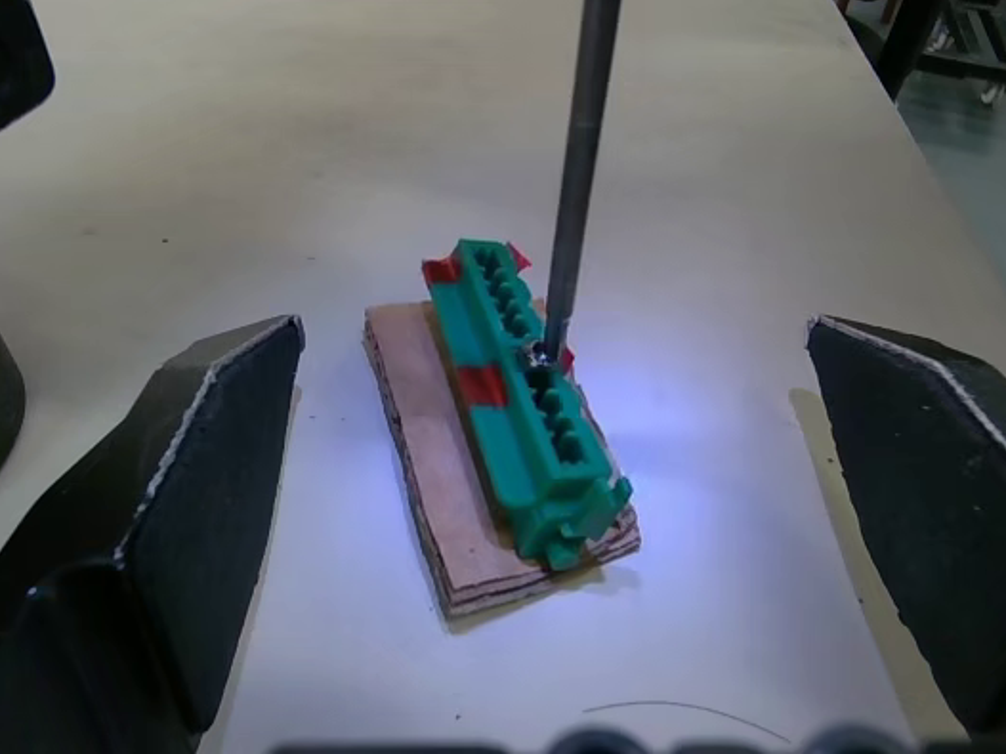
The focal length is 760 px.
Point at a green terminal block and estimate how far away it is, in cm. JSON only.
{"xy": [560, 487], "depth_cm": 9.0}
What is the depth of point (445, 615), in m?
0.090
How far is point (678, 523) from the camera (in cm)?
10.0
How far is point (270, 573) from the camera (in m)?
0.093
